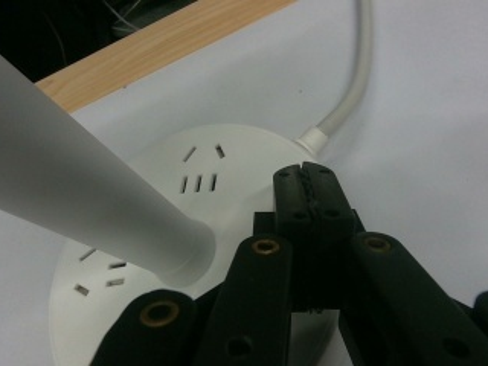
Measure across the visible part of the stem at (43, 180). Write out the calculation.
True size ≈ 2.1 cm
Edges: (15, 214), (86, 130)
Size in pixels = √((86 − 15)² + (214 − 130)²) = 110 px
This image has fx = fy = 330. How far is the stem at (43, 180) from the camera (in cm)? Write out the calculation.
Distance from the camera = focal length × true size / size in pixels = 330 × 2.1 / 110 = 6.3 cm
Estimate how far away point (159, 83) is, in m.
0.219
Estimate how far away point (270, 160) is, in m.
0.127
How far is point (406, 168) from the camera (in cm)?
14.3
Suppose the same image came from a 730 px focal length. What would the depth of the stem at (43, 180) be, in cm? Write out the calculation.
Distance from the camera = focal length × true size / size in pixels = 730 × 2.1 / 110 = 13.9 cm
